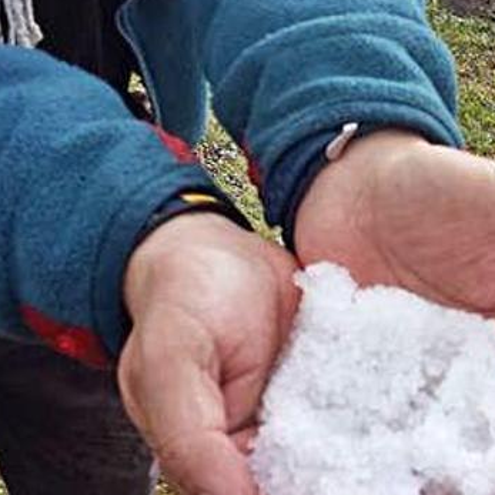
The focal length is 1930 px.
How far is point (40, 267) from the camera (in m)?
0.684
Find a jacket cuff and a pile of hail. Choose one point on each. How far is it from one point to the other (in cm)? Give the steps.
Jacket cuff: at (314, 154), depth ≈ 74.9 cm
Pile of hail: at (390, 410), depth ≈ 76.3 cm
Offset in the image plane ≈ 10.4 cm
Depth offset = 76.3 - 74.9 = 1.4 cm
Straight-line distance = sqrt(offset in the image plane^2 + depth offset^2) = sqrt(10.4^2 + 1.4^2) = 10.5 cm
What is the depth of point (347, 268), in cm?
76.9
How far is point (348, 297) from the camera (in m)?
0.757
